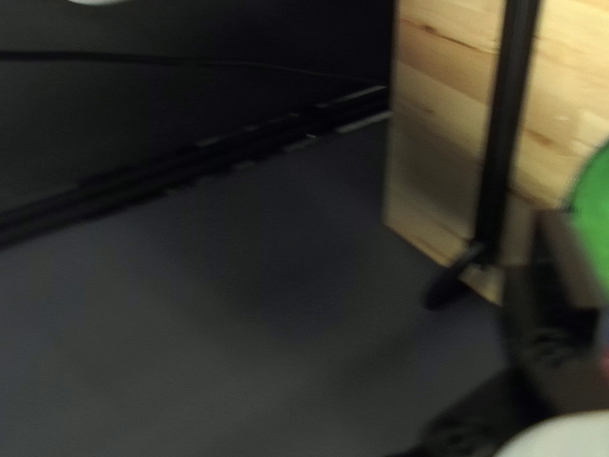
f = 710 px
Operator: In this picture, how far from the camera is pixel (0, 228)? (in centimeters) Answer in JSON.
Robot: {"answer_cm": 74.6}
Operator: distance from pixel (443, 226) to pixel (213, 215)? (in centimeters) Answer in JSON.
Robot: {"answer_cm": 25.5}
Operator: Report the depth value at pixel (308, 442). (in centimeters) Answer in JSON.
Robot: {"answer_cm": 57.1}
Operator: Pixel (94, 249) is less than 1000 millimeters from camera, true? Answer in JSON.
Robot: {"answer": true}
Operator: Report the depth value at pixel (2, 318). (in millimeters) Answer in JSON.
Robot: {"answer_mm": 681}
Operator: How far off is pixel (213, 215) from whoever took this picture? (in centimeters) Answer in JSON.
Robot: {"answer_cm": 78.8}
